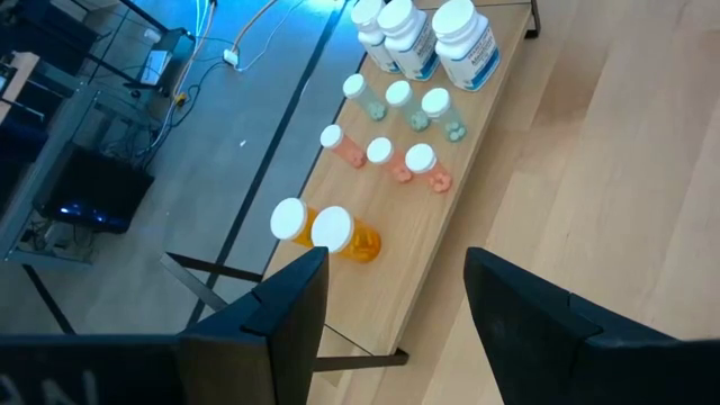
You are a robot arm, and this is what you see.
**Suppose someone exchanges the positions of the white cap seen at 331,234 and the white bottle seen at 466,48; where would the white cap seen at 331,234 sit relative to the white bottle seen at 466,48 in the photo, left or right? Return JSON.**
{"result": "right"}

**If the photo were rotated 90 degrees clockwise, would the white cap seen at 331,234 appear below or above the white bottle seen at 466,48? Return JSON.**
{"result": "above"}

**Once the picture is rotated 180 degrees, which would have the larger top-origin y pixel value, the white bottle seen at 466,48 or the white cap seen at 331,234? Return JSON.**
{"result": "the white bottle"}

